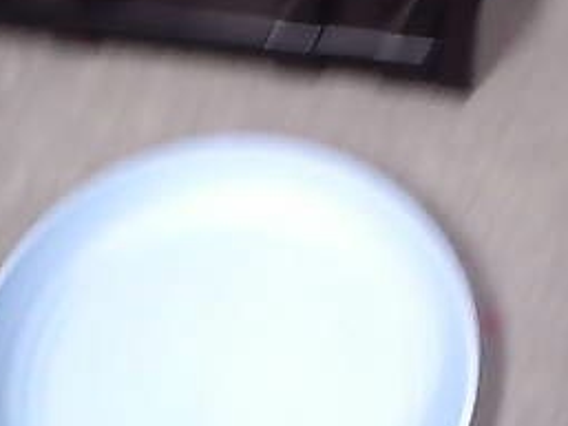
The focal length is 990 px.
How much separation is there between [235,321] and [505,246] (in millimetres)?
114

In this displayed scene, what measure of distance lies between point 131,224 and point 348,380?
123 mm

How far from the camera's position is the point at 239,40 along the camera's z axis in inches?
18.21

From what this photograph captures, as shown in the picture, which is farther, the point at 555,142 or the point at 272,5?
the point at 272,5

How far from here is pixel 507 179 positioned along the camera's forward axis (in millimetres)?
424

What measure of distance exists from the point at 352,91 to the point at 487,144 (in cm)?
6.6

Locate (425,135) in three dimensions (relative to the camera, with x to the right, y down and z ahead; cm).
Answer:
(6.1, -3.3, 44.1)

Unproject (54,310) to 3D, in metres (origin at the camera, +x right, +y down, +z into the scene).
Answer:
(-0.099, 0.042, 0.422)

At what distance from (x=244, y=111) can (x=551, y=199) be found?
14.2cm

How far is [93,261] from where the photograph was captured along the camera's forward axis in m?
0.43

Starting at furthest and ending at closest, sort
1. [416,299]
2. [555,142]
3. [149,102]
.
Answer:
[149,102] → [555,142] → [416,299]

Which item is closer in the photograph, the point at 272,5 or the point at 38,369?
the point at 38,369

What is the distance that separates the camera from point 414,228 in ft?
1.37

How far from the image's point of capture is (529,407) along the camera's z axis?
0.37 m

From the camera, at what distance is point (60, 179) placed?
0.46 m

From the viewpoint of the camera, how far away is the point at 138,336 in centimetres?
41.0

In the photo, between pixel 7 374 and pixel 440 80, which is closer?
pixel 7 374

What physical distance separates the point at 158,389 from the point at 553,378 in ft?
0.51

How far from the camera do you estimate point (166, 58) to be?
48.6cm

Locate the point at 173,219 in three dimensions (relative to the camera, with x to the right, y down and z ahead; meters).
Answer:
(-0.048, 0.003, 0.437)

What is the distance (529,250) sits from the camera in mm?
405

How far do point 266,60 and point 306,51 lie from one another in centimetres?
2.5

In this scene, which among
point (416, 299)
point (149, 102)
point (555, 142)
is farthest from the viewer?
point (149, 102)
